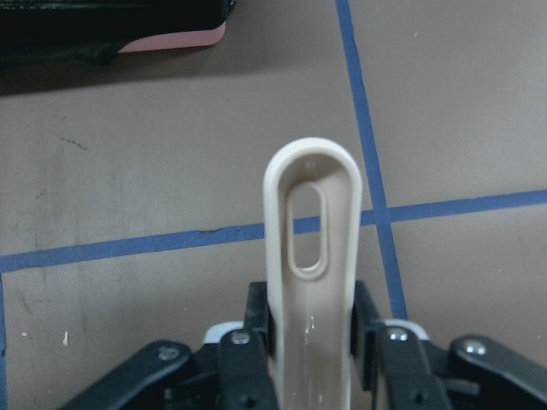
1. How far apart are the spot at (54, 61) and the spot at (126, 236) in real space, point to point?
around 11.8cm
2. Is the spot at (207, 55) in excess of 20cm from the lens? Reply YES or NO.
YES
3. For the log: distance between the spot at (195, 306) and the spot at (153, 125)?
around 11.7cm
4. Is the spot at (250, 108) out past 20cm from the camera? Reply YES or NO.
YES
